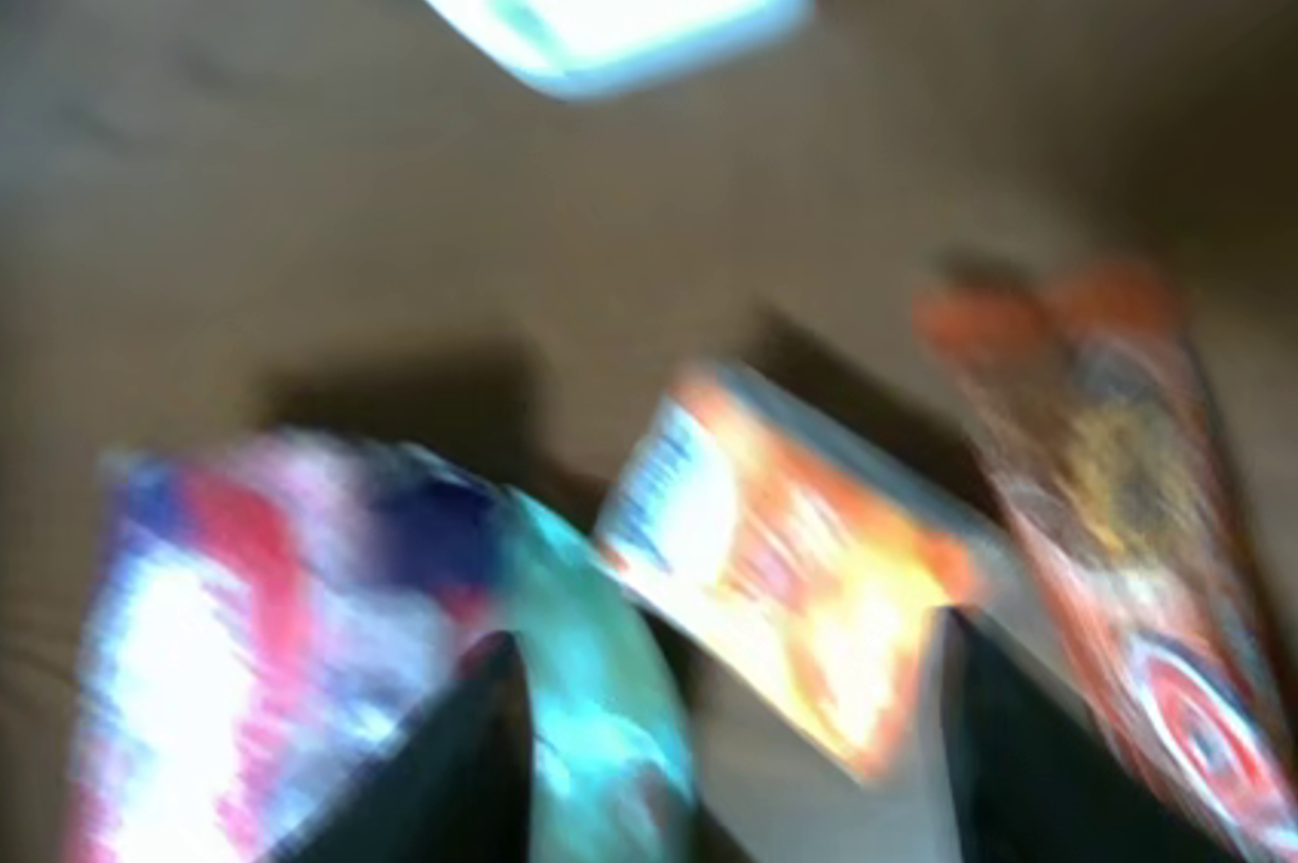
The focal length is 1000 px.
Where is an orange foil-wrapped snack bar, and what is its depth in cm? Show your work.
Pixel: (1066, 353)
Opposite edges: (1059, 627), (1241, 545)
Size in the image = sqrt((1241 - 1059)**2 + (627 - 545)**2) = 200 px
True size ~ 3.8 cm
Depth = focal length * true size / size in the image = 1000 * 3.8 / 200 = 19.0 cm
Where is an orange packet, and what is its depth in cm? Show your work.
Pixel: (782, 543)
Opposite edges: (726, 659), (866, 447)
Size in the image = sqrt((866 - 726)**2 + (659 - 447)**2) = 254 px
True size ~ 5.3 cm
Depth = focal length * true size / size in the image = 1000 * 5.3 / 254 = 20.9 cm
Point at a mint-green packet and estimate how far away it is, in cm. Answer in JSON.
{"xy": [610, 742], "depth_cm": 21.0}
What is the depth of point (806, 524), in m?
0.202
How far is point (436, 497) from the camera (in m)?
0.240
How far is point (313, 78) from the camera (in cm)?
34.7
